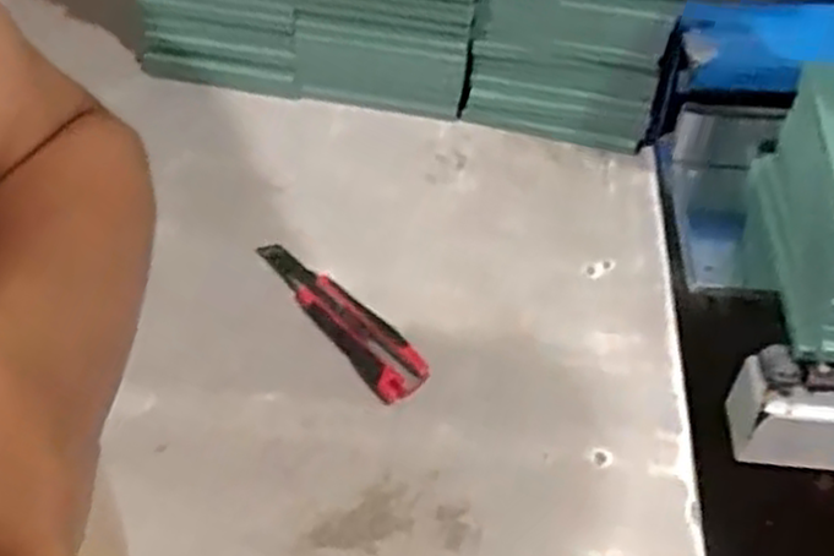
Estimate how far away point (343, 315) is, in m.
0.674
